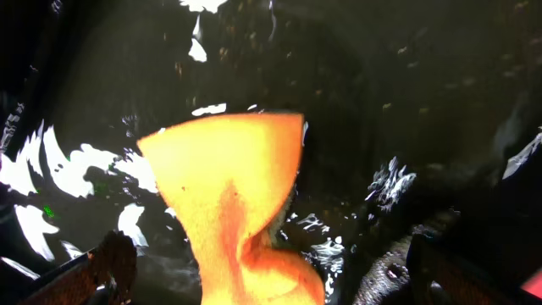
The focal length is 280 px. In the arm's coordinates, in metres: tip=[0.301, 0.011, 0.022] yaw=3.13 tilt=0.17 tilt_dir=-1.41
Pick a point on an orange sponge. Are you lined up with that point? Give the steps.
Orange sponge: at (223, 158)
Spot straight below the gripper: (269, 250)
Gap right in the picture: about -0.013 m
Gap up in the picture: about 0.035 m
Picture right, in the arm's axes = (cos(yaw), sin(yaw)) = (cos(3.13), sin(3.13)) = (-1.000, 0.012)
Picture up, in the arm's axes = (-sin(yaw), cos(yaw)) = (-0.012, -1.000)
Move = gap right * picture right + gap up * picture up = -0.013 * (-1.000, 0.012) + 0.035 * (-0.012, -1.000) = (0.013, -0.035) m
New position = tip + move = (0.301, 0.011) + (0.013, -0.035) = (0.314, -0.024) m
Length of the move = sqrt(0.013^2 + (-0.035)^2) = 0.037 m
Lined up (within 0.02 m)? 0.037 >= 0.02, so no
